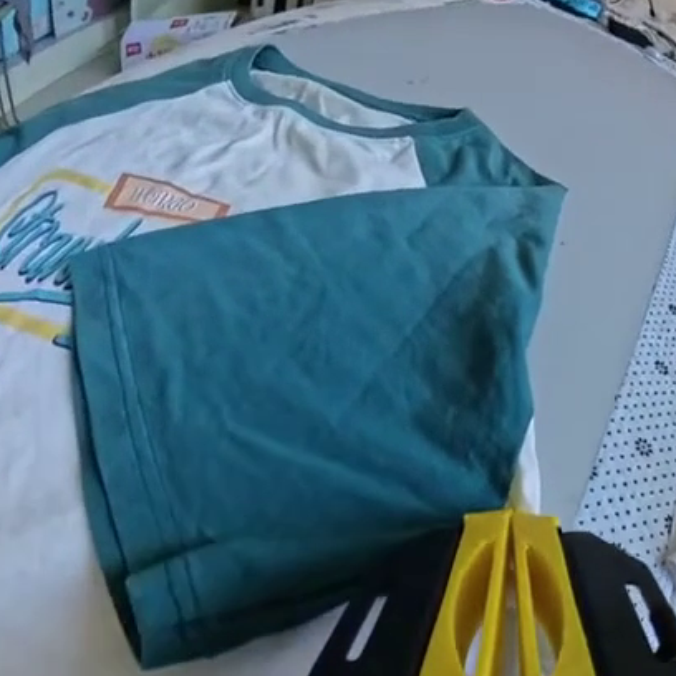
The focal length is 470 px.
Prompt: How much greater is the camera distance to the surface at (642, 239) than to the surface at (222, 666)? (Unit: centimetres)
Response: 24.6 centimeters

Prompt: Please give distance of the surface at (473, 322) from the surface at (279, 153). (Unit: centimetres)
Response: 23.8 centimeters

Prompt: Not the pixel distance, the real one: how far is the surface at (393, 209) from the surface at (406, 400)? (Unit: centimetres)
Response: 17.1 centimeters

Prompt: How much farther from the viewer is the surface at (393, 209) than the surface at (473, 322)? (Unit: centimetres)
Response: 6.9 centimeters

Prompt: Measure the straight-line distance from the surface at (260, 231) to the surface at (642, 239). (Unit: centimetres)
Response: 34.4 centimeters

Prompt: please estimate depth for the surface at (406, 400)
(Unit: centimetres)
Response: 25.6 centimeters

Prompt: Please verify whether the lens is less than 18 centimeters from the surface at (260, 231). Answer yes or no.
Response: No

Prompt: Tell me if the surface at (279, 153) is nearer to the camera than 74 centimeters. Answer yes or no.
Response: Yes

